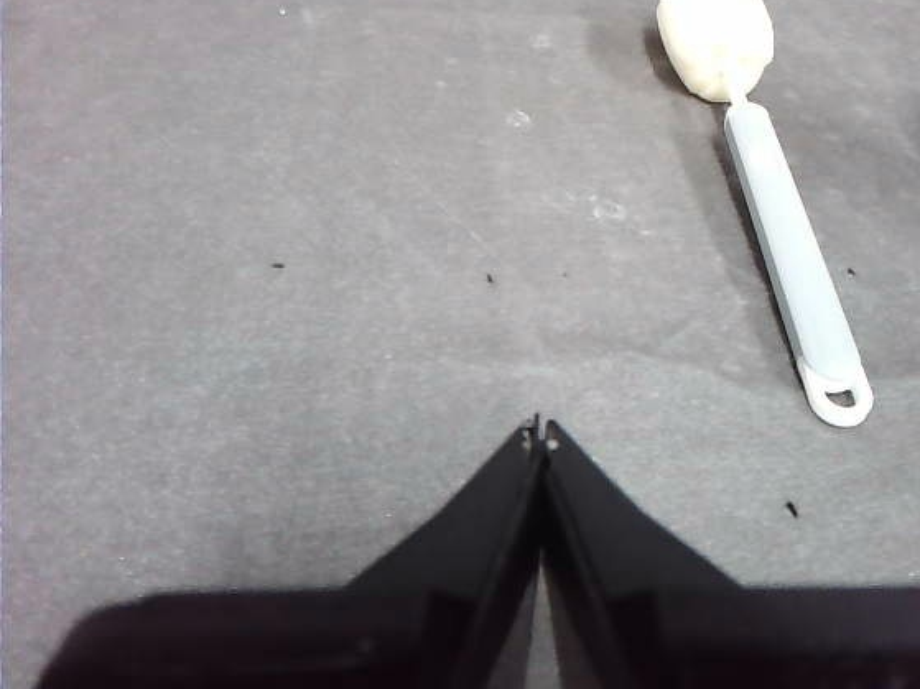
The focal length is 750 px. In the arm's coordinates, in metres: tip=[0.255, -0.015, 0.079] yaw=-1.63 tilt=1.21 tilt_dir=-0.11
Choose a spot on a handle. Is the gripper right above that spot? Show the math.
Handle: at (810, 306)
Going straight down, the gripper lands at: (497, 634)
Offset right in the image ~ 0.104 m
Offset up in the image ~ 0.113 m
Image right, in the arm's axes = (cos(yaw), sin(yaw)) = (cos(-1.63), sin(-1.63)) = (-0.059, -0.998)
Image up, in the arm's axes = (-sin(yaw), cos(yaw)) = (0.998, -0.059)
Move = offset right * image right + offset up * image up = 0.104 * (-0.059, -0.998) + 0.113 * (0.998, -0.059) = (0.107, -0.110) m
Target = tip + move = (0.255, -0.015) + (0.107, -0.110) = (0.362, -0.125) m
Length of the move = sqrt(0.107**2 + (-0.110)**2) = 0.153 m
Lined up (within 0.02 m)? 0.153 >= 0.02, so no
